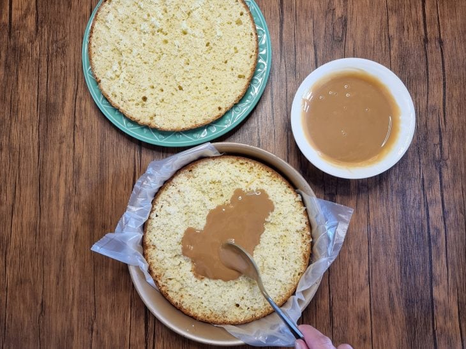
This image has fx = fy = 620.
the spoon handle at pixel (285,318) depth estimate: 71.8 cm
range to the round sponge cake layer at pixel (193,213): 76.8 cm
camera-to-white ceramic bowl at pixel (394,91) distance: 76.8 cm
